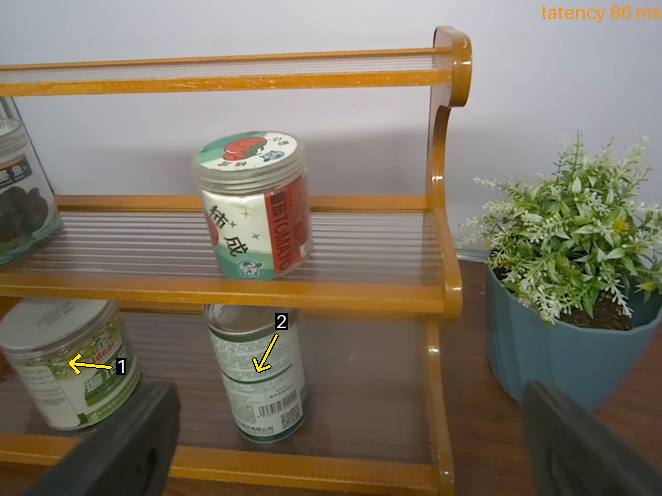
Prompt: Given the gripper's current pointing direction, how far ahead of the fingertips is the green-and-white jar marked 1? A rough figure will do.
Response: 153 millimetres

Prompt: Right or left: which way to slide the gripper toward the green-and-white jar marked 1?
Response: left

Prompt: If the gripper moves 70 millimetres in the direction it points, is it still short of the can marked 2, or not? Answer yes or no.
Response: yes

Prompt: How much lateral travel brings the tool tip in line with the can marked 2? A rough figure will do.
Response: left: 60 millimetres

